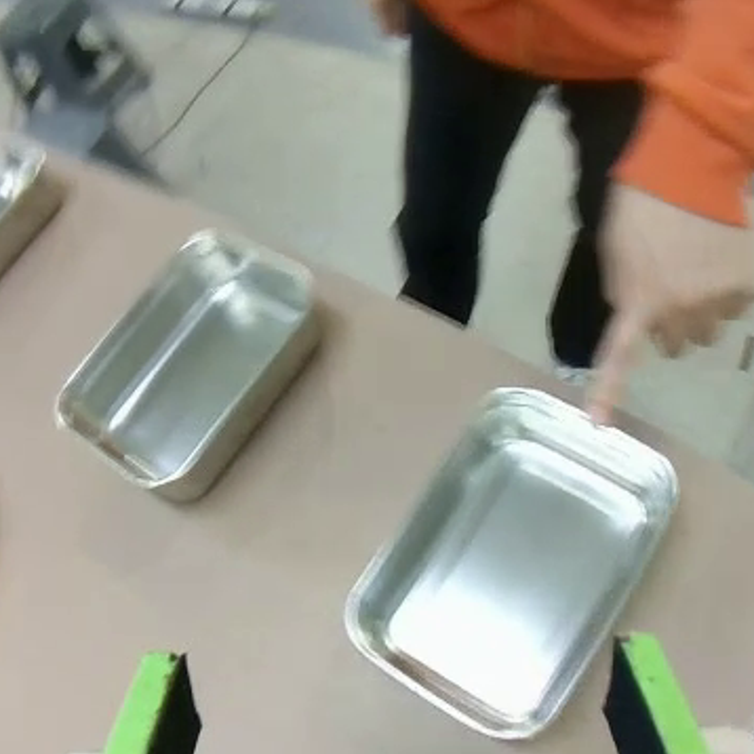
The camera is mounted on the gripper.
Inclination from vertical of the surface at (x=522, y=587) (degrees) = 89
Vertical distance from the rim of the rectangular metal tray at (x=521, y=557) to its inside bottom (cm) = 6
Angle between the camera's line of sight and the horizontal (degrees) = 59
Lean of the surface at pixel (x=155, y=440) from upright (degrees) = 89
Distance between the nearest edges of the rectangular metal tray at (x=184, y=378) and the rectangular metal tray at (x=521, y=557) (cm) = 13
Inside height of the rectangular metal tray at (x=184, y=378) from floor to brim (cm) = 5
